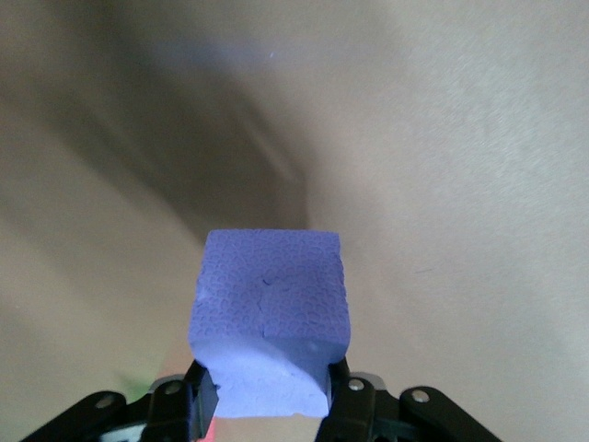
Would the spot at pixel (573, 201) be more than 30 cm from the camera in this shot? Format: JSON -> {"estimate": false}
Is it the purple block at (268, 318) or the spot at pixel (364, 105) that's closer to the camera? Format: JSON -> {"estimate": "purple block at (268, 318)"}
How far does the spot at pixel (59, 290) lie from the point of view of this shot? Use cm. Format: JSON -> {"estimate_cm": 27.2}
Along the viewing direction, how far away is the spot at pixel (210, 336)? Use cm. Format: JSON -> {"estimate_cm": 12.1}
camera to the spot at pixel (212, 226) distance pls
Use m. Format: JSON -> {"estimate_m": 0.222}
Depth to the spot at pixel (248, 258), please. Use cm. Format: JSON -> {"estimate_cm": 14.8}
